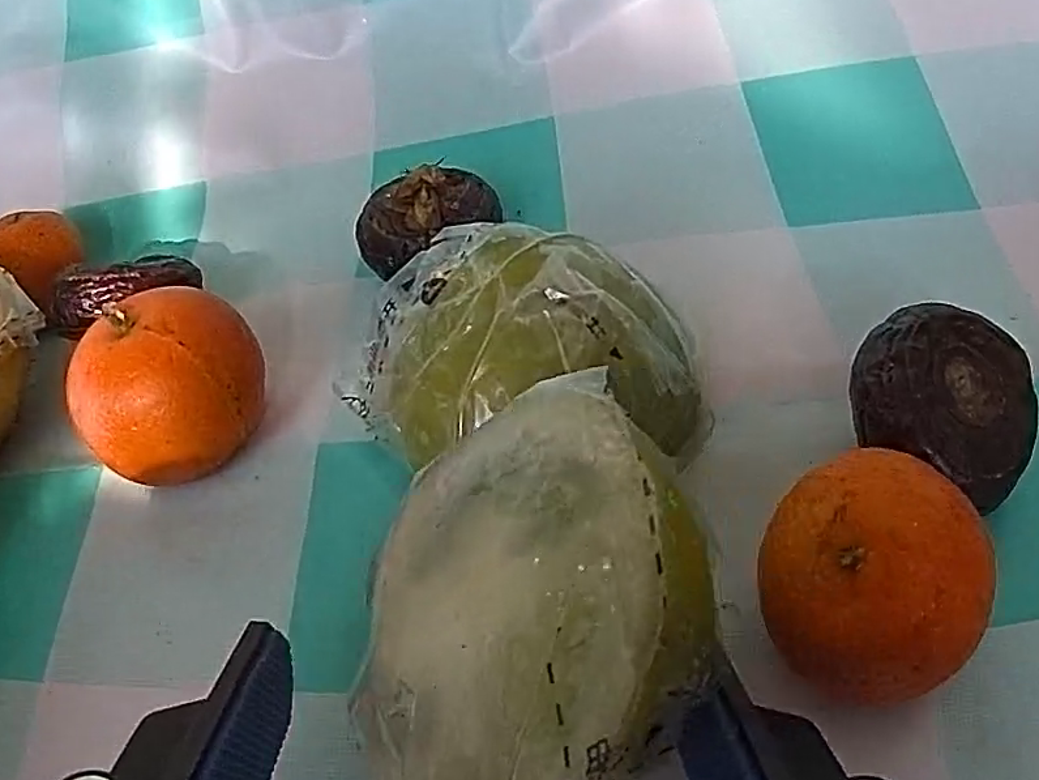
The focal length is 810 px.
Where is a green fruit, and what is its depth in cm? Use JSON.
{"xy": [505, 308], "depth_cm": 13.6}
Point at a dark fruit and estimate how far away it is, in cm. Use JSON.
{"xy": [940, 386], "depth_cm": 12.3}
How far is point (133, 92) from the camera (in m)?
0.24
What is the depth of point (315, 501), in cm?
16.2
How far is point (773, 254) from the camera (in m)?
0.18
